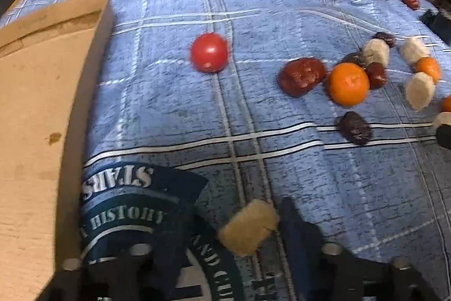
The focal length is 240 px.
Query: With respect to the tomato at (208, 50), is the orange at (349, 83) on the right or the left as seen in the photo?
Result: Right
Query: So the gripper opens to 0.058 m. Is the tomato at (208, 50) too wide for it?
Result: No
